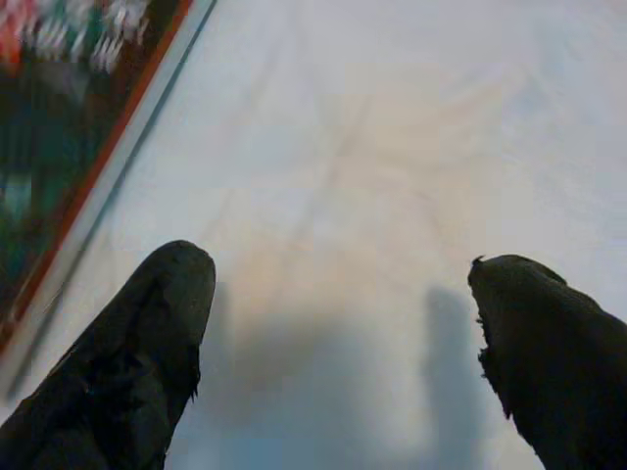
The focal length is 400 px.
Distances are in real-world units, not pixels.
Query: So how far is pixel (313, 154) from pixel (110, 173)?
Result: approx. 7.4cm
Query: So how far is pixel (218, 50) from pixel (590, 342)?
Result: approx. 16.5cm
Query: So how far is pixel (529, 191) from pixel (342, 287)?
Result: approx. 9.0cm
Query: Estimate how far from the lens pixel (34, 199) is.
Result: approx. 12.9cm
